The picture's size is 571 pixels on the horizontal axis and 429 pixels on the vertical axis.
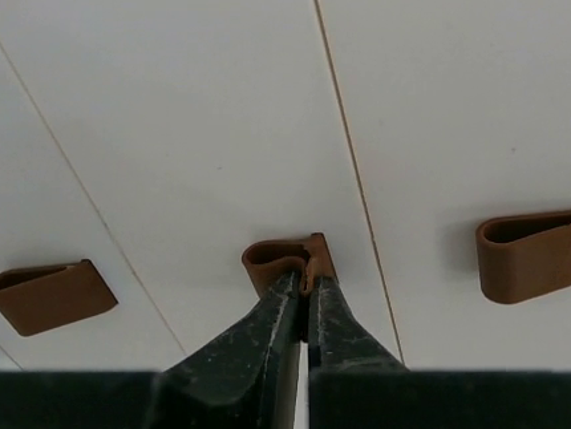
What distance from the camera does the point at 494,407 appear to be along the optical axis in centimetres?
3.2

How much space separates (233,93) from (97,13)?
1.32 inches

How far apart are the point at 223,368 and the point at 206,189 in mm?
64

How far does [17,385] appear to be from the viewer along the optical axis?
4.1cm

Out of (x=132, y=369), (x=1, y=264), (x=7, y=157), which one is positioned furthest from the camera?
(x=1, y=264)

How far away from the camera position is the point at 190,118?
5.14 inches

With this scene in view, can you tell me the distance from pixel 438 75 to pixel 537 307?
77mm

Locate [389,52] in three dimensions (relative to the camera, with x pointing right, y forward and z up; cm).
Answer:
(2.2, 11.1, 3.5)

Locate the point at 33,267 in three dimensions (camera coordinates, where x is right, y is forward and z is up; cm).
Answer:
(-8.2, 17.5, -1.7)

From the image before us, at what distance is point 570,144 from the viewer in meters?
0.114

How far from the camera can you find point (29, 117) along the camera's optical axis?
139 mm

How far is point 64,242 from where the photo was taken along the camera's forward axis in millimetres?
166

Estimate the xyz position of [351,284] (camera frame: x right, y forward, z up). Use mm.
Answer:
(20, 154, -21)

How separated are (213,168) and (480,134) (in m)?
0.067

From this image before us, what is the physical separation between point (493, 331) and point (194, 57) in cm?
11.5

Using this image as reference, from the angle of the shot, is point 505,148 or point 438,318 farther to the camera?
point 438,318

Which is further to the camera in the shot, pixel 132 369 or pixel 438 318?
pixel 438 318

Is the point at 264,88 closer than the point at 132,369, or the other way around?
the point at 132,369

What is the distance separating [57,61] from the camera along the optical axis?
128mm

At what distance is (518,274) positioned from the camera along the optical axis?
126 millimetres

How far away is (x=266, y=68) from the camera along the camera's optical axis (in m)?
0.119

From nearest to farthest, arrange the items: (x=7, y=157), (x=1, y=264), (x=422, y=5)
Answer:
1. (x=422, y=5)
2. (x=7, y=157)
3. (x=1, y=264)

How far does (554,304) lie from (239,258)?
92 millimetres
